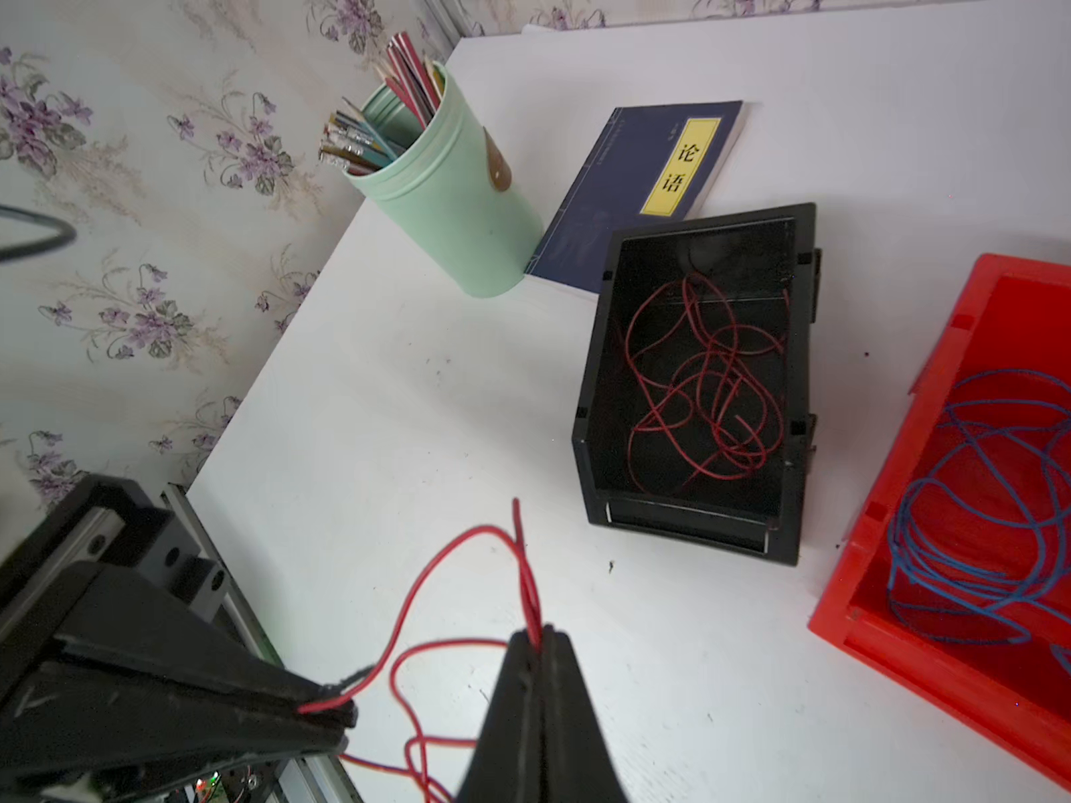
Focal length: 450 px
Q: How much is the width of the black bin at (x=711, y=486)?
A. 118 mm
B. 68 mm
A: A.
